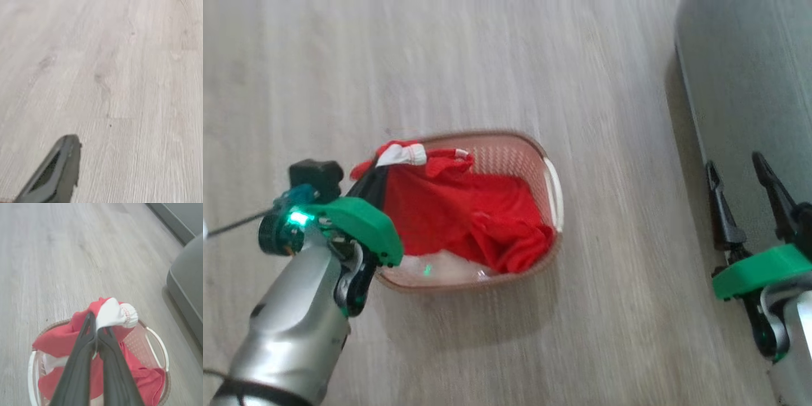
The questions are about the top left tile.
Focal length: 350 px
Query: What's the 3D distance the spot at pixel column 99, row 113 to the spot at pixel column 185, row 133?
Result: Roughly 20.9 cm.
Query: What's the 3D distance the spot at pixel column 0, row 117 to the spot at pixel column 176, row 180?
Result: Roughly 44.5 cm.
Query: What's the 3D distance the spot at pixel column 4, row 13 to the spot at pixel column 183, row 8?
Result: Roughly 65.2 cm.
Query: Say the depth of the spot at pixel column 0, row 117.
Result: Roughly 86.4 cm.
